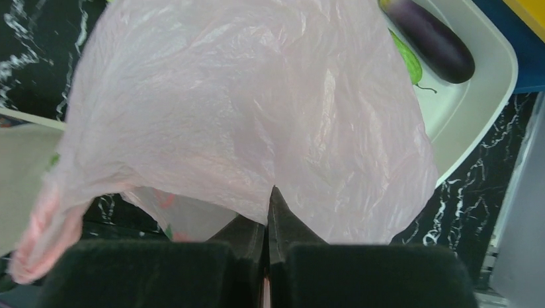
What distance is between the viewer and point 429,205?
507mm

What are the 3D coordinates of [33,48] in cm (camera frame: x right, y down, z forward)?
(-35.2, -15.5, 41.7)

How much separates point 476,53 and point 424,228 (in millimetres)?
301

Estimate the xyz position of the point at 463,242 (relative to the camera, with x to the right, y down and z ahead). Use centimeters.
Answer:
(35.5, 16.5, 52.7)

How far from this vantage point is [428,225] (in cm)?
51.4

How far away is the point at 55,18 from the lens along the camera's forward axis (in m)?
0.414

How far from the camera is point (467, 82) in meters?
0.470

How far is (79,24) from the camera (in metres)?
0.418

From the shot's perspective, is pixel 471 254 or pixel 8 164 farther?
pixel 471 254

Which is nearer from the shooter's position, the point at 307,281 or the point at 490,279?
the point at 307,281

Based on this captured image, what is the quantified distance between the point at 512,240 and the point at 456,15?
437 millimetres

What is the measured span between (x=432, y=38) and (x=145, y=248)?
50.5 centimetres

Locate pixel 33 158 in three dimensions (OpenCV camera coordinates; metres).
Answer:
(-0.292, 0.006, 0.344)

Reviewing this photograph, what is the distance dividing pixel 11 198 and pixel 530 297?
80.6 centimetres

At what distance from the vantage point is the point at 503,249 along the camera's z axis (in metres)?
0.554

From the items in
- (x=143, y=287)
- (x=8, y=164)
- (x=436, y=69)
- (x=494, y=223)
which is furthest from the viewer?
(x=494, y=223)

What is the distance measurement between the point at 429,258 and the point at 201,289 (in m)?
0.026

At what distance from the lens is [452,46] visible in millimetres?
427

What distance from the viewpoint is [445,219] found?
516 millimetres

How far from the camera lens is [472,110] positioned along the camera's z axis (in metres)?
0.446

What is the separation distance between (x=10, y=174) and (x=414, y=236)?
1.964ft

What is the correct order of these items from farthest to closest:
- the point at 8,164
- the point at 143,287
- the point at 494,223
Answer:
the point at 494,223, the point at 8,164, the point at 143,287

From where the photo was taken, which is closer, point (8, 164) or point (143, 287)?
point (143, 287)
